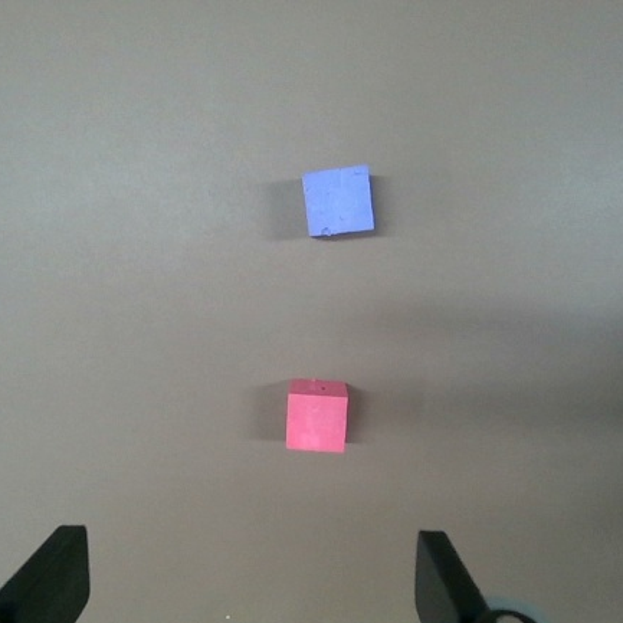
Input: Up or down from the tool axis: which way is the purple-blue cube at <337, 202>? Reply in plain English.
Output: In the end effector's frame, the vertical direction toward the purple-blue cube at <337, 202> is up.
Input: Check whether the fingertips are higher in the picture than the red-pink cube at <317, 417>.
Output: Nope.
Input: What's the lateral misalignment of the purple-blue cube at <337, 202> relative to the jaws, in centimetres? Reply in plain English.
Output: The left/right gap between the gripper fingers and the purple-blue cube at <337, 202> measures 5.6 centimetres right.
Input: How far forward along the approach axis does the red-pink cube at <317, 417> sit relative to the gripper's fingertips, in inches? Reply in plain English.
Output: Depth-wise, along the approach, the red-pink cube at <317, 417> lies in front of the fingers by 15.7 inches.
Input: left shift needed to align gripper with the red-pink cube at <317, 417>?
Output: Nope.
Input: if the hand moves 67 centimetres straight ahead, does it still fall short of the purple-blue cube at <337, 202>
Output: Nope.
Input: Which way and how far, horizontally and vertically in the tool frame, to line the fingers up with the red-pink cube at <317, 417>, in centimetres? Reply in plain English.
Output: The sideways and vertical offset from the gripper's axis to the red-pink cube at <317, 417> is 3.9 centimetres right and 4.0 centimetres down.
